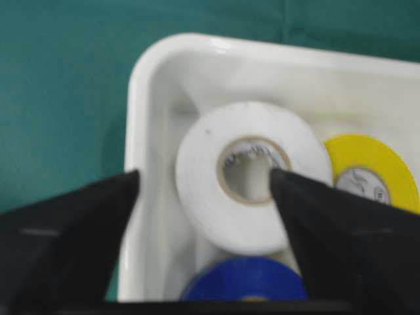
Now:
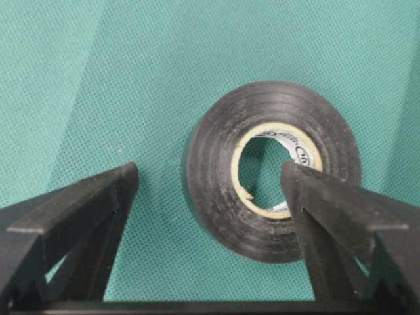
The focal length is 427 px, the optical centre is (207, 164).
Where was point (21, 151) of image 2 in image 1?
out of view
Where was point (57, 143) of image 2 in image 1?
out of view
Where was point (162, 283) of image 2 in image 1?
out of view
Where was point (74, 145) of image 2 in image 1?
out of view
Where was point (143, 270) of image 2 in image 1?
out of view
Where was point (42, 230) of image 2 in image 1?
on the gripper
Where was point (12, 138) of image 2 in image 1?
out of view
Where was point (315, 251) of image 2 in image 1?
on the gripper
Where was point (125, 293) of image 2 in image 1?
out of view
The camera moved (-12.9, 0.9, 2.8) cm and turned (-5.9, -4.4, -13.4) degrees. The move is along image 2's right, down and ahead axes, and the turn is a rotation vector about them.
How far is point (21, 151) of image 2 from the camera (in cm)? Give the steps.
In image 1: out of view, so can't triangulate
Depth ≈ 16.3 cm
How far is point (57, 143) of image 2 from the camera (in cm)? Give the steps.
In image 1: out of view, so can't triangulate
Depth ≈ 16.6 cm
